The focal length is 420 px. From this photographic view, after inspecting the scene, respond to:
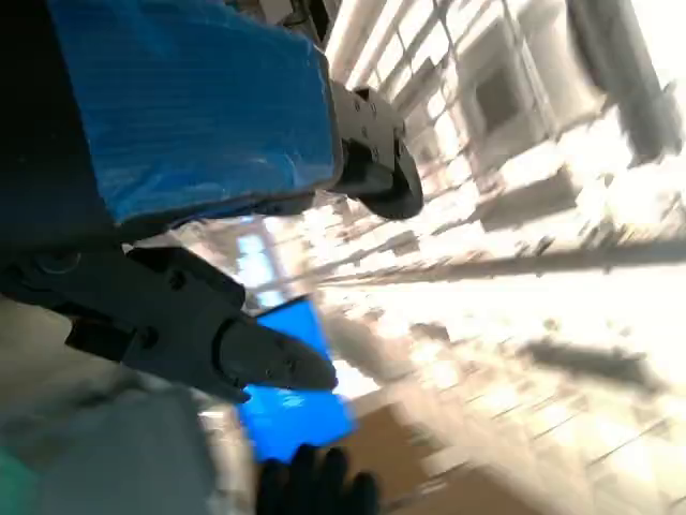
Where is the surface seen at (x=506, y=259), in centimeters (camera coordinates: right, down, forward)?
(120.6, -0.9, 307.0)

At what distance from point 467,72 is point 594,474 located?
290.0 centimetres

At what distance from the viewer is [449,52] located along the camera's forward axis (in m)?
2.95

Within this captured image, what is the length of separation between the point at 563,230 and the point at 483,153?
784 mm

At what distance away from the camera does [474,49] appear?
2729 millimetres

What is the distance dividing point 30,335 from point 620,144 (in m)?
2.90

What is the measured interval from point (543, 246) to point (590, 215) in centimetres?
41.6

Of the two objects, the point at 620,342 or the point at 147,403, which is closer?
the point at 147,403

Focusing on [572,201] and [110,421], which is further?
[572,201]

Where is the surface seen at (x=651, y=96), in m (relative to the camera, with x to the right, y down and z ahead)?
(1.387, -0.736, 1.865)

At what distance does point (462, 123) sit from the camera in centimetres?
306.4

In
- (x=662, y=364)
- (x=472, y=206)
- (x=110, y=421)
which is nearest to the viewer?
(x=110, y=421)

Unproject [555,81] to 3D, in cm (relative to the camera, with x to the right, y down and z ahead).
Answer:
(116.3, -97.3, 226.2)

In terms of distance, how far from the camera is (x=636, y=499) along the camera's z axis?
2607 millimetres

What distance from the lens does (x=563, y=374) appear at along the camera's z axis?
9.620 feet

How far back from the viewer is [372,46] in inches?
142.16

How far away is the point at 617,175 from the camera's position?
83.49 inches

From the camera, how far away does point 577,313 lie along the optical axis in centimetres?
264.8

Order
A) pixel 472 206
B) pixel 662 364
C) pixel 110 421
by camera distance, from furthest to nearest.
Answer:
pixel 472 206, pixel 662 364, pixel 110 421

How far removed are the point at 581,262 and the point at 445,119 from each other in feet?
4.83

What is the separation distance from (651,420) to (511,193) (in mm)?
1568

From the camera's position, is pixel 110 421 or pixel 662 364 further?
pixel 662 364

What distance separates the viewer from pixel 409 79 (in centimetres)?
346.4
